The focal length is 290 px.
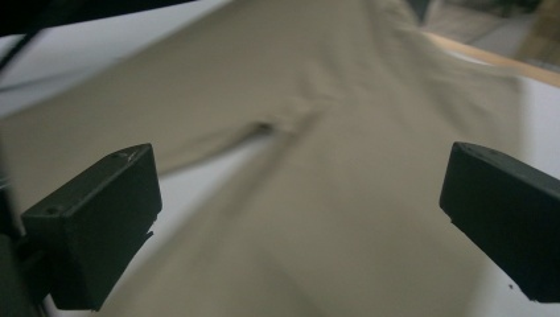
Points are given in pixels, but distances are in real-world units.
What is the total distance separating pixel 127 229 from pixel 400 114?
27.5 cm

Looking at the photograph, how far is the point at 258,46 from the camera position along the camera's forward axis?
39.7 centimetres

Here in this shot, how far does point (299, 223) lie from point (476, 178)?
0.416 ft

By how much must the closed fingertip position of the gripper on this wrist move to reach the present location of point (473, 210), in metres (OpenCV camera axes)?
(0.045, 0.008, -0.033)

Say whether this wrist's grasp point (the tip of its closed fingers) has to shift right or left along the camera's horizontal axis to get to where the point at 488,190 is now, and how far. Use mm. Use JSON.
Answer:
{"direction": "right", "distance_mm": 46}

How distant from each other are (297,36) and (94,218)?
42.0 centimetres

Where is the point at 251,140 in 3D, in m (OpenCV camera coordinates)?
(-0.024, -0.015, 0.251)

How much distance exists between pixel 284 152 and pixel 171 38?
0.949 ft

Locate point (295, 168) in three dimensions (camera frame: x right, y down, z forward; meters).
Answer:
(0.012, 0.008, 0.228)

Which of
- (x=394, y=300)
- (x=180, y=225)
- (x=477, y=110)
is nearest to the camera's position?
(x=394, y=300)

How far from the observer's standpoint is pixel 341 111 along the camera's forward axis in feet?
0.937

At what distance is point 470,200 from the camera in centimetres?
8.0

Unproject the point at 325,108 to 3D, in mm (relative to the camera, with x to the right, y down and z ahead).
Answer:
(46, -49, 287)

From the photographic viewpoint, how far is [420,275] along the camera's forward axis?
167 millimetres

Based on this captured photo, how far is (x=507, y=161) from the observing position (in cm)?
7.6

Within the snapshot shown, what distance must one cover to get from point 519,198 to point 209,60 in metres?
0.357

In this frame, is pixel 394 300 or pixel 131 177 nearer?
pixel 131 177

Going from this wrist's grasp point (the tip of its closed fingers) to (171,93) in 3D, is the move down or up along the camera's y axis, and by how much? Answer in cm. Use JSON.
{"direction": "up", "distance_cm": 7.6}

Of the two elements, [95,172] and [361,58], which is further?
[361,58]

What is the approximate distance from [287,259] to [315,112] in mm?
155

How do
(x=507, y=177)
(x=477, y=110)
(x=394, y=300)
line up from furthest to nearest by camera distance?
(x=477, y=110) → (x=394, y=300) → (x=507, y=177)

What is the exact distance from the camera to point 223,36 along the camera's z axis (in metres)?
0.422

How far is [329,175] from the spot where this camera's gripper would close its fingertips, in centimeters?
11.7

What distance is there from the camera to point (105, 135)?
0.842 feet

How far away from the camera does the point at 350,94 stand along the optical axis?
310 mm

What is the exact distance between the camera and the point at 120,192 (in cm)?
7.0

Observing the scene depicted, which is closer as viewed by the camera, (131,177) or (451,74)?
(131,177)
